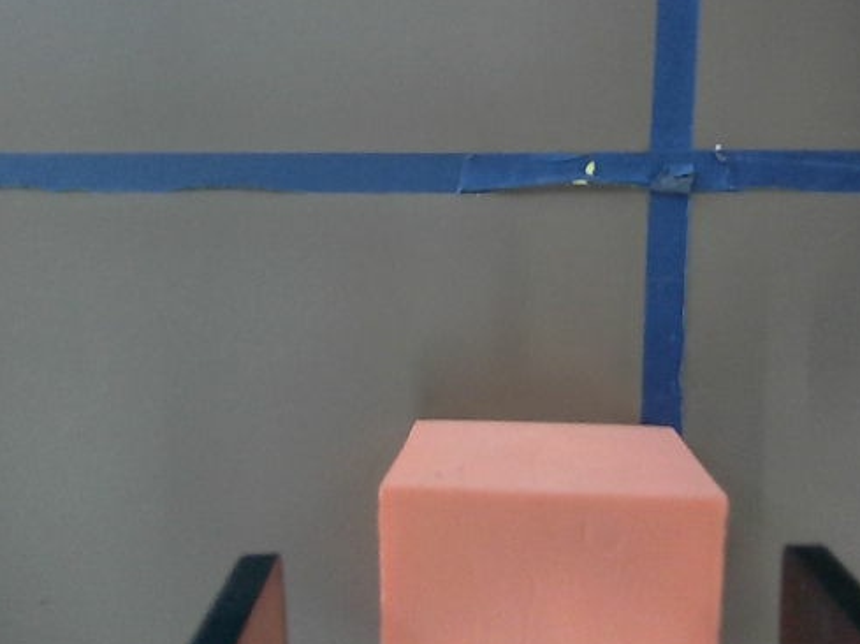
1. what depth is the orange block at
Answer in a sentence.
It's 14 cm away.
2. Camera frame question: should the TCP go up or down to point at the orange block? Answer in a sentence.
Shift up.
